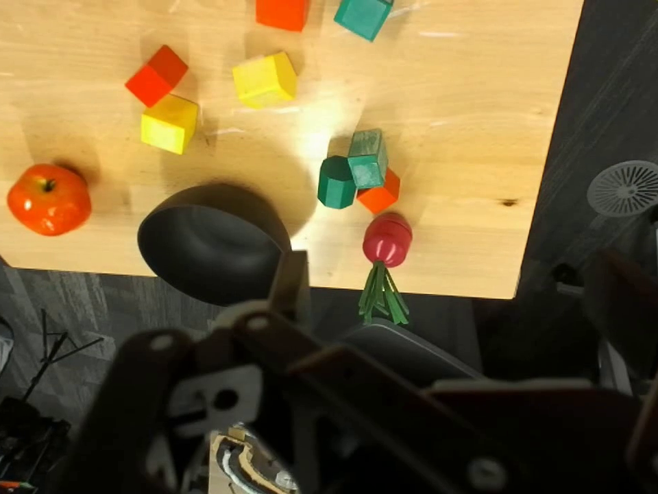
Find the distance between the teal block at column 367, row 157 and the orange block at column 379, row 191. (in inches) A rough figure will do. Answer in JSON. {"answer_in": 2}
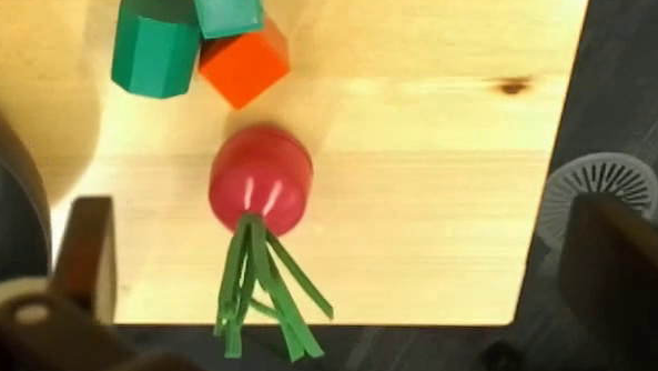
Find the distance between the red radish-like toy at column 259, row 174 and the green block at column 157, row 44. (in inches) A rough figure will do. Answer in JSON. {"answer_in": 3}
